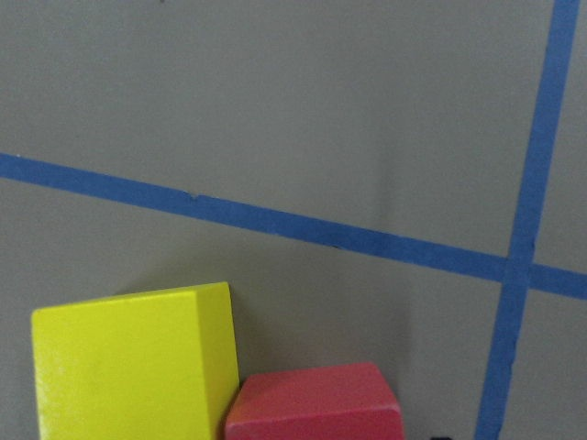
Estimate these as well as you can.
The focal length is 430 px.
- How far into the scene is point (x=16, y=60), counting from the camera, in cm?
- 17.6 centimeters
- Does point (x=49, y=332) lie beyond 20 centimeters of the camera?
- No
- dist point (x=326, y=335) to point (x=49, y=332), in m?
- 0.094 meters
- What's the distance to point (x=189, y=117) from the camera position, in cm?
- 17.1 centimeters
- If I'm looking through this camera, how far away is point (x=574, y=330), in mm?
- 160 millimeters
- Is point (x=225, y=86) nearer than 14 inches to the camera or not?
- Yes
